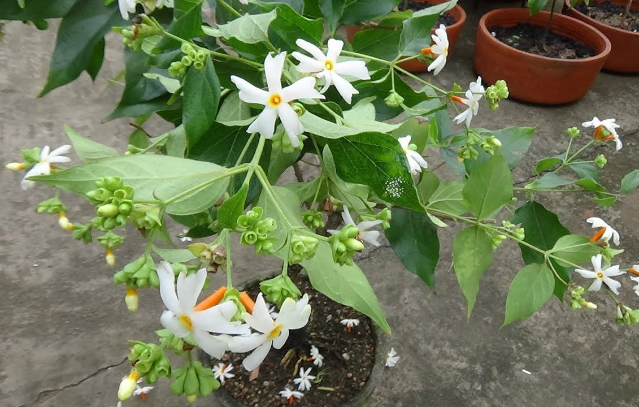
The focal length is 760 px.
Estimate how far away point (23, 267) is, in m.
1.26
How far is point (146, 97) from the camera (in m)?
0.78
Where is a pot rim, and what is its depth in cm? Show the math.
Pixel: (541, 57)
Endpoints: (477, 25), (611, 48)
Apparent size = √((611 - 477)² + (48 - 25)²) = 136 px
True size ≈ 30.4 cm
Depth = focal length · true size / apparent size = 760 · 30.4 / 136 = 169.9 cm
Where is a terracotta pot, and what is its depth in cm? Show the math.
Pixel: (537, 67)
Endpoints: (476, 48), (600, 68)
Apparent size = √((600 - 476)² + (68 - 48)²) = 126 px
True size ≈ 27.7 cm
Depth = focal length · true size / apparent size = 760 · 27.7 / 126 = 167.1 cm
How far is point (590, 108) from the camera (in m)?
1.71
